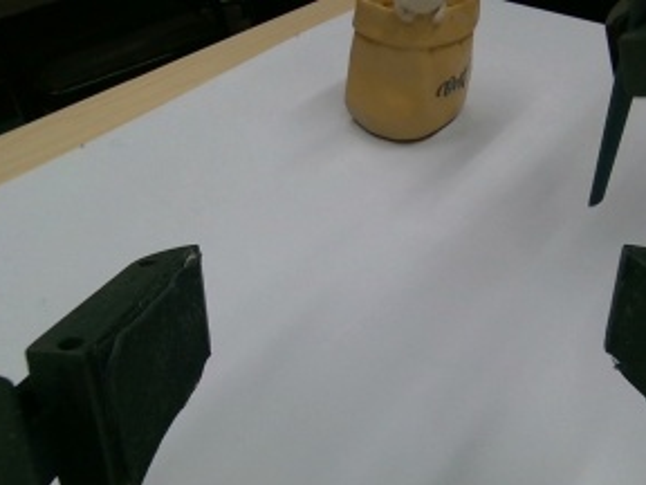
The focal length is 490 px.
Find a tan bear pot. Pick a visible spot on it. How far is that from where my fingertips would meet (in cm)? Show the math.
Where the fingertips would meet: at (417, 278), depth ≈ 11.2 cm
Tan bear pot: at (409, 63), depth ≈ 27.4 cm
Forward = object depth - fingertip depth = 27.4 - 11.2 = 16.2 cm
Right of the fingertips ≈ 1.0 cm
Down from the fingertips ≈ -11.8 cm
Total distance = sqrt(forward^2 + right^2 + down^2) = sqrt(16.2^2 + 1.0^2 + (-11.8)^2) = 20.1 cm
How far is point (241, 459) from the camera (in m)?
0.177
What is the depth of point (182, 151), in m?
0.309
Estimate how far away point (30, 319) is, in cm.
22.1
